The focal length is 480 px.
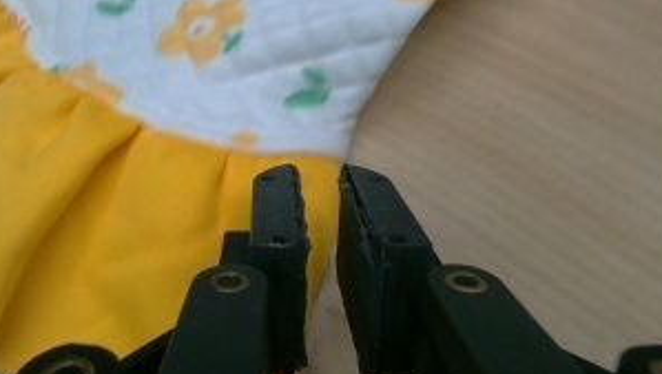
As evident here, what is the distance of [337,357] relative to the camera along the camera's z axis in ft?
0.403

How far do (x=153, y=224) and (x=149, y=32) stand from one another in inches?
3.07

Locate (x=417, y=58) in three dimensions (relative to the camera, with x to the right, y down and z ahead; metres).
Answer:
(0.029, -0.044, 0.169)

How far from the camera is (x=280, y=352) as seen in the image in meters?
0.076

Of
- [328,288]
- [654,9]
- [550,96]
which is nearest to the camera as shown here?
[328,288]

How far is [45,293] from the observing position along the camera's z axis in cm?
10.1

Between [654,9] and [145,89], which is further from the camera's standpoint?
[654,9]

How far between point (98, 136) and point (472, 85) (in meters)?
0.118

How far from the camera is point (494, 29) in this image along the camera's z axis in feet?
0.580

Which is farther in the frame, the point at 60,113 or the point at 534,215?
the point at 534,215

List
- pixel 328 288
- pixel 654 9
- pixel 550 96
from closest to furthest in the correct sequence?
pixel 328 288
pixel 550 96
pixel 654 9

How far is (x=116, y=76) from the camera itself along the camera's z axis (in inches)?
5.54

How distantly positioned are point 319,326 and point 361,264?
50 millimetres

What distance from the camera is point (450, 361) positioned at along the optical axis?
0.203 ft

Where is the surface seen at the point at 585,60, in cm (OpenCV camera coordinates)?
(8.5, -4.3, 17.2)

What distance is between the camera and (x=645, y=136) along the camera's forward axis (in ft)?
0.519

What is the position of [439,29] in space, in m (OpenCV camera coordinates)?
(0.038, -0.056, 0.176)

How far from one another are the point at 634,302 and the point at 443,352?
95 mm

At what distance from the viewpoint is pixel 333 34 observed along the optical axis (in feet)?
0.477

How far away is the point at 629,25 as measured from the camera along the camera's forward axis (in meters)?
0.180

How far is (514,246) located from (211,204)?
0.278ft

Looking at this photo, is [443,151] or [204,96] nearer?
[204,96]
